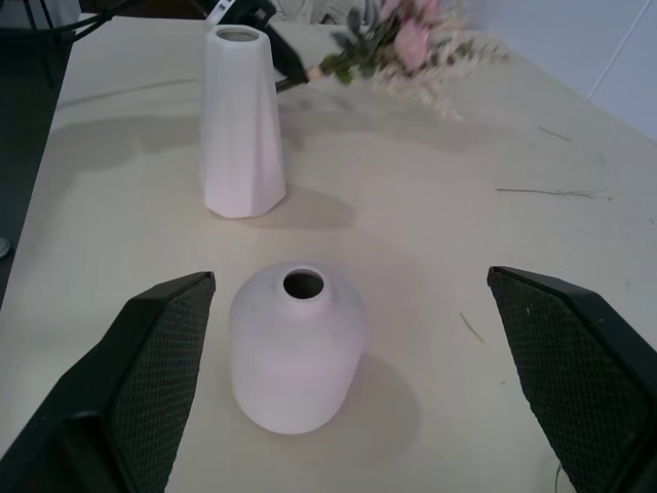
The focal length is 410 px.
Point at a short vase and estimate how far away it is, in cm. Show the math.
Pixel: (299, 344)
Endpoints: (230, 347), (362, 347)
Size in pixels = 362 - 230 = 132 px
Actual size ≈ 6.3 cm
Depth = focal length × actual size / size in pixels = 410 × 6.3 / 132 = 19.6 cm
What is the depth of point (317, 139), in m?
0.450
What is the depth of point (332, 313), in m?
0.181
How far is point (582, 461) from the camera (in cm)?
6.8
